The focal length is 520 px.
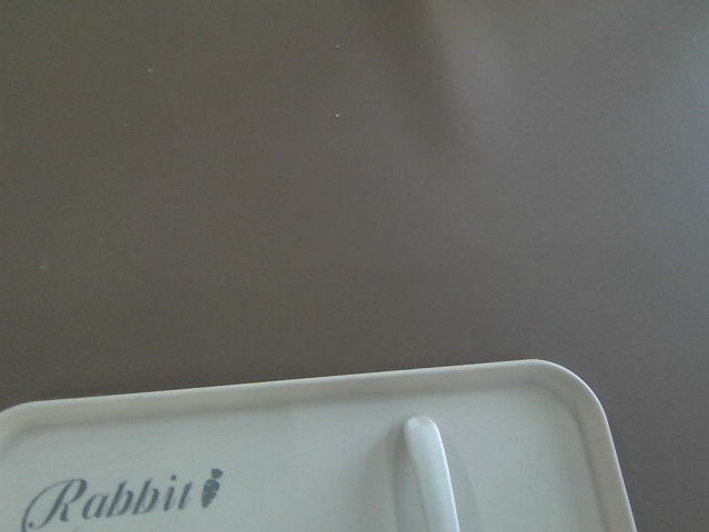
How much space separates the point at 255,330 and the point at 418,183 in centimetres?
13.2

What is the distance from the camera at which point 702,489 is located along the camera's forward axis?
261 mm

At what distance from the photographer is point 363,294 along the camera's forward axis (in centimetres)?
28.4

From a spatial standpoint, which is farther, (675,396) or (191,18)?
(191,18)

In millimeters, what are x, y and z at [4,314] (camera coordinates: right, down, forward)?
(-178, 23, 262)

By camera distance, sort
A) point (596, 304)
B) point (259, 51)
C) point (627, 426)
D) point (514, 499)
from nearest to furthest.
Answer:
point (514, 499) → point (627, 426) → point (596, 304) → point (259, 51)

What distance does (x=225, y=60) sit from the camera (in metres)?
0.336

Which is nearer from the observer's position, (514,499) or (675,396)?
(514,499)

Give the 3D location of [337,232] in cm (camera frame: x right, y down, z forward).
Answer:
(-1.0, -2.1, 29.7)

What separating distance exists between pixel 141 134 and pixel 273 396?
177mm

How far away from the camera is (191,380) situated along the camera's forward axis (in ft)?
0.847

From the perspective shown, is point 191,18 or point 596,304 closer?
point 596,304

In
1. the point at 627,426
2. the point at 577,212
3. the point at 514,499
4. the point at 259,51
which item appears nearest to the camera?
the point at 514,499

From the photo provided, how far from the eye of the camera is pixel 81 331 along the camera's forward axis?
262mm

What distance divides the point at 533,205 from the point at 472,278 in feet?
0.214

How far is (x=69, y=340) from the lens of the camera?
0.852 feet

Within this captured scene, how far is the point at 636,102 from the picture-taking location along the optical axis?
1.166ft

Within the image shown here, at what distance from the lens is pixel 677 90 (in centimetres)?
36.4

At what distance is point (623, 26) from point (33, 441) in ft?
1.509

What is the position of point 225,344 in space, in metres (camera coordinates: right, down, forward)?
(-0.067, 0.039, 0.267)

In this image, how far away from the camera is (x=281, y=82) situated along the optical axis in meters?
0.334

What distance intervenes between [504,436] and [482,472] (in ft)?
0.071

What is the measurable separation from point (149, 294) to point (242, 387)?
73 millimetres
